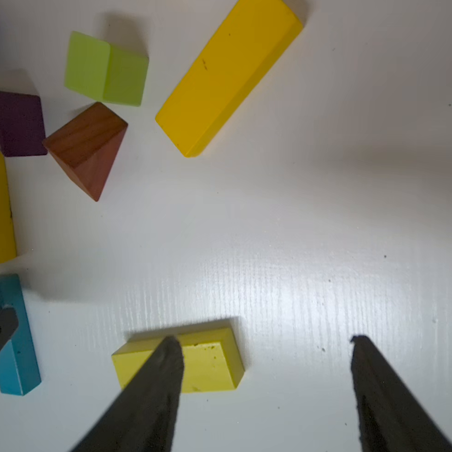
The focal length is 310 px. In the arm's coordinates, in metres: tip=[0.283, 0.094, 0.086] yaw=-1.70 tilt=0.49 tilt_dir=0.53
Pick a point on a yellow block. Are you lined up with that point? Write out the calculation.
Yellow block: at (259, 29)
Going straight down, the gripper lands at: (309, 266)
Gap right in the image ≈ -0.023 m
Gap up in the image ≈ 0.114 m
Image right, in the arm's axes = (cos(yaw), sin(yaw)) = (cos(-1.70), sin(-1.70)) = (-0.129, -0.992)
Image up, in the arm's axes = (-sin(yaw), cos(yaw)) = (0.992, -0.129)
Move = gap right × image right + gap up × image up = -0.023 × (-0.129, -0.992) + 0.114 × (0.992, -0.129) = (0.116, 0.008) m
Target = tip + move = (0.283, 0.094) + (0.116, 0.008) = (0.399, 0.102) m
Length of the move = √(0.116² + 0.008²) = 0.116 m
Lined up (within 0.02 m)? 0.116 ≥ 0.02, so no
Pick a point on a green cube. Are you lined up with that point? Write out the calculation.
Green cube: at (105, 73)
Going straight down, the gripper lands at: (309, 266)
Gap right in the image ≈ -0.108 m
Gap up in the image ≈ 0.098 m
Image right, in the arm's axes = (cos(yaw), sin(yaw)) = (cos(-1.70), sin(-1.70)) = (-0.129, -0.992)
Image up, in the arm's axes = (-sin(yaw), cos(yaw)) = (0.992, -0.129)
Move = gap right × image right + gap up × image up = -0.108 × (-0.129, -0.992) + 0.098 × (0.992, -0.129) = (0.111, 0.094) m
Target = tip + move = (0.283, 0.094) + (0.111, 0.094) = (0.394, 0.188) m
Length of the move = √(0.111² + 0.094²) = 0.145 m
Lined up (within 0.02 m)? 0.145 ≥ 0.02, so no
